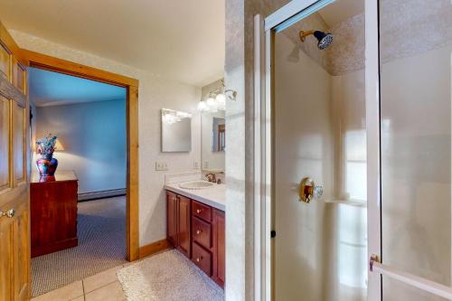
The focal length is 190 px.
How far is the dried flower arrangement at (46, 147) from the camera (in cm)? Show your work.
Opposite edges: (48, 134), (48, 158)
Actual size ≈ 33.2 cm
Size in the image = 158 - 134 = 24 px
Distance from the camera = focal length × actual size / size in the image = 190 × 33.2 / 24 = 262.8 cm
